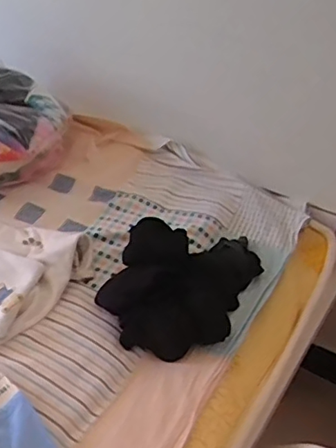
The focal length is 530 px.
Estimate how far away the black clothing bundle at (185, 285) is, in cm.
68.4
